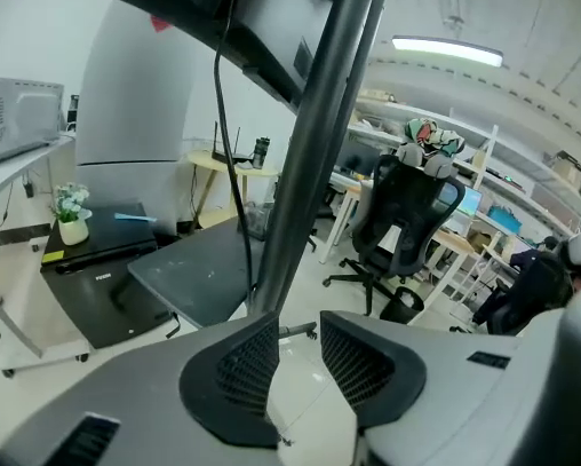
Prompt: Which is more close to camera, pixel (326, 97) or pixel (303, 206)? Format: JSON
Response: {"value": "pixel (326, 97)"}

Prompt: Please report the distance between the lens and pixel (182, 133). (Unit: mm) Roughly is fine. Format: JSON
Response: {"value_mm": 764}

Prompt: distance camera pixel (311, 281)
(Unit: mm) Roughly is fine. Format: JSON
Response: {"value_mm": 1360}

Prompt: Checking: how far is pixel (439, 101) from my camera right now? (Unit: mm) Roughly is fine. Format: JSON
Response: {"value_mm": 1794}

Prompt: In this picture, how far from the camera is pixel (270, 101)? (Unit: mm) Roughly is fine. Format: JSON
Response: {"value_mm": 1317}

Prompt: Estimate the distance that separates pixel (182, 133) and pixel (270, 101). (Unit: mm) Roughly is fine. Format: JSON
Response: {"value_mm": 950}

